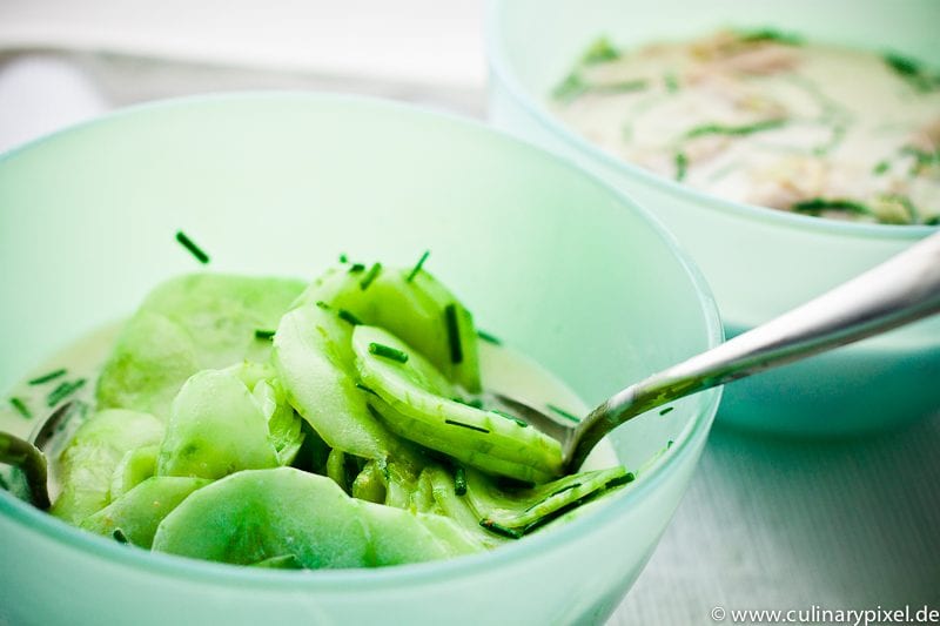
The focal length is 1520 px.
wondering how long the cucumber slice at column 301, row 524 is
(a) 1.0 inches
(b) 1.8 inches
(c) 0.6 inches
(d) 3.2 inches
=> b
